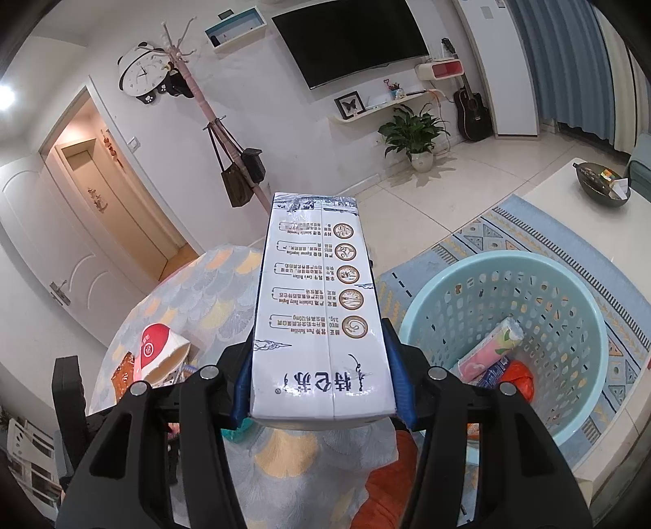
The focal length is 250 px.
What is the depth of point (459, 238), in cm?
65.7
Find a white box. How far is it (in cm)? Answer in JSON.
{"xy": [320, 373], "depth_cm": 8.5}
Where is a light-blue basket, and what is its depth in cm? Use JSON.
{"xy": [462, 304], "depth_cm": 32.9}
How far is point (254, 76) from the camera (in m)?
1.254
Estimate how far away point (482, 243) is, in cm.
60.6
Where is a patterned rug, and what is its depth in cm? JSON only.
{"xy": [514, 224], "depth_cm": 59.0}
